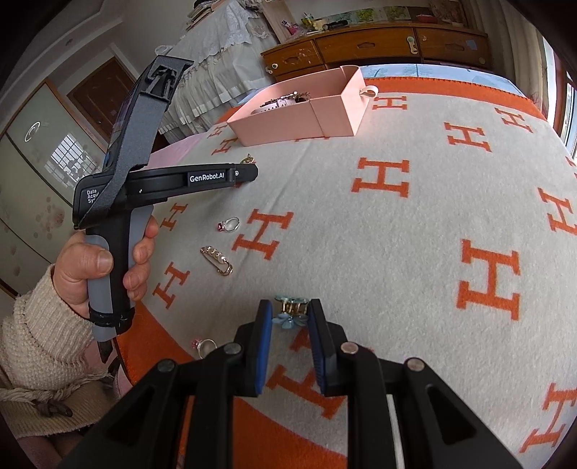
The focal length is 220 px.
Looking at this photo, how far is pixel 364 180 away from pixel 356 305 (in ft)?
0.330

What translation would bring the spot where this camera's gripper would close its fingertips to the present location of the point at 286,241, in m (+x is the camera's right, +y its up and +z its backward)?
(-0.003, 0.042, -0.036)

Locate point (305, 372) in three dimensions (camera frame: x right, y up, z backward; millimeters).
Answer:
(9, -70, -111)

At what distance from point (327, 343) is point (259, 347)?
0.090 feet

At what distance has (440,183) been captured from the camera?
0.133m

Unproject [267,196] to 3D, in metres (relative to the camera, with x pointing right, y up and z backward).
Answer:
(-0.020, 0.050, -0.205)

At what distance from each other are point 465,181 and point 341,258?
0.385 feet

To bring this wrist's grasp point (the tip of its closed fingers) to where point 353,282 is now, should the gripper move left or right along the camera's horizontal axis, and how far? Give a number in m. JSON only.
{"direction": "right", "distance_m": 0.037}

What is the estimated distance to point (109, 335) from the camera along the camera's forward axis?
4.98 inches

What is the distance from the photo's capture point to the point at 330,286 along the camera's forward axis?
0.435 ft

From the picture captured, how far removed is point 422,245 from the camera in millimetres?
119

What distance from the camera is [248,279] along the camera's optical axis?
6.41 inches

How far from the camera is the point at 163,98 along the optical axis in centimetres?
10.3

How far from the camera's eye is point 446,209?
0.122m

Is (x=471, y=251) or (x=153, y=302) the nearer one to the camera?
(x=471, y=251)

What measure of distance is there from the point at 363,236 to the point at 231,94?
145.6 centimetres

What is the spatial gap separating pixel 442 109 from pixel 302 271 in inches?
9.81

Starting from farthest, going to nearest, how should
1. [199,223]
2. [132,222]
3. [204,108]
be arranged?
[204,108], [199,223], [132,222]

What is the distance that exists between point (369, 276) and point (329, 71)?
29.7cm

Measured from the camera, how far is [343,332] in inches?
3.66

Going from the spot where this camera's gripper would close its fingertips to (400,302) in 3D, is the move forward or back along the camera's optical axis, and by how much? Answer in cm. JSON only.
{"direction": "back", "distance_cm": 2.1}

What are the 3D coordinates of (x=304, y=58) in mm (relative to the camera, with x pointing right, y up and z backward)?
(81, 988, -831)

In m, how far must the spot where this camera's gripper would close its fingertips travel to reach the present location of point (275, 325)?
0.017

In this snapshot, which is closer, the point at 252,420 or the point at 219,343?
the point at 252,420

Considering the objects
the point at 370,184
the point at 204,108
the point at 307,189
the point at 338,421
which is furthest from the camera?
the point at 204,108

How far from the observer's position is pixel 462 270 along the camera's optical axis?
0.099m

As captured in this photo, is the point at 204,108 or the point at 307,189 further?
the point at 204,108
